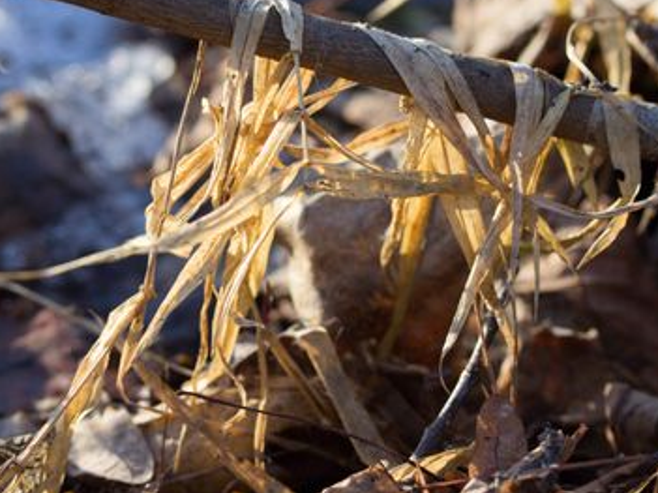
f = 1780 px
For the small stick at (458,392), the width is 0.5 centimetres.
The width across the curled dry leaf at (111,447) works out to 2.5 centimetres.
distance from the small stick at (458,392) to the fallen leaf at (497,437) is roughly 2.5 centimetres
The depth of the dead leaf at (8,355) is 76.0 centimetres.
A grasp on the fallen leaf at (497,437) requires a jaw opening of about 1.7 centimetres.
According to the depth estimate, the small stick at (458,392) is 60.0 centimetres from the camera.
